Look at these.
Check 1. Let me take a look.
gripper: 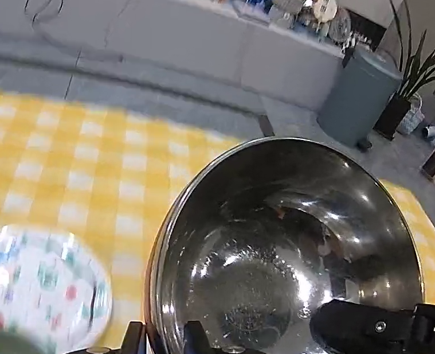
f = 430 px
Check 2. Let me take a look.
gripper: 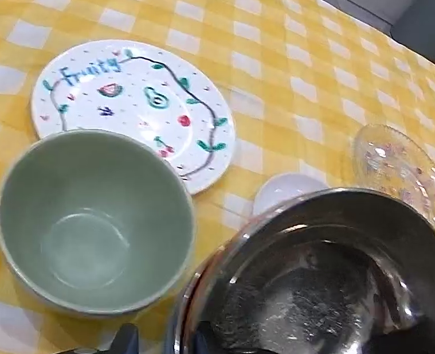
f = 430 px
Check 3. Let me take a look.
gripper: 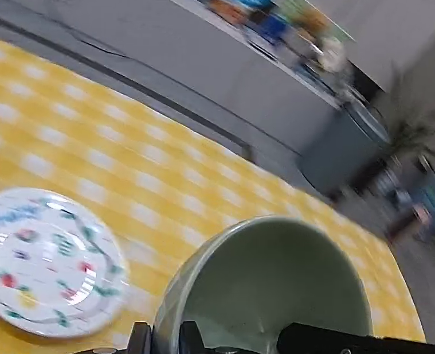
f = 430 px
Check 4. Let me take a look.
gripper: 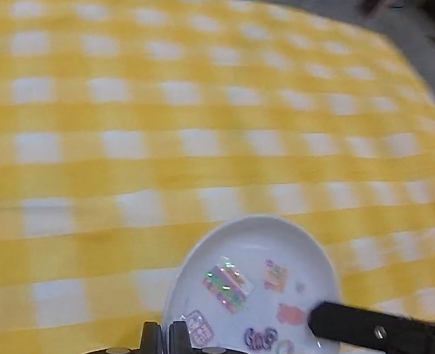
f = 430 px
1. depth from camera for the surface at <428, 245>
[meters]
0.40
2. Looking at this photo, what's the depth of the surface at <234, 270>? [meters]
0.19
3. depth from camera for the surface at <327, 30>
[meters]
0.57
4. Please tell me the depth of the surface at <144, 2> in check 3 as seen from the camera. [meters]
1.57
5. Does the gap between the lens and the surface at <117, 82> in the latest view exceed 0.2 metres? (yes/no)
Yes.
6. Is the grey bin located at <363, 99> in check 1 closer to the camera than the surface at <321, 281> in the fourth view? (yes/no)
No.
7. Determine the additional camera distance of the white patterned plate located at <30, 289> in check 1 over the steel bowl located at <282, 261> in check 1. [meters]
0.15
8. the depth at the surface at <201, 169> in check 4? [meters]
0.32
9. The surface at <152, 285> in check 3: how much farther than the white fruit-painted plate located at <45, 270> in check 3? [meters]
0.07
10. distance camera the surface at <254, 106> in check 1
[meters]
1.80
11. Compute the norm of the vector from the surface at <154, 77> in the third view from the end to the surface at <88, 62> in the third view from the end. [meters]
0.05
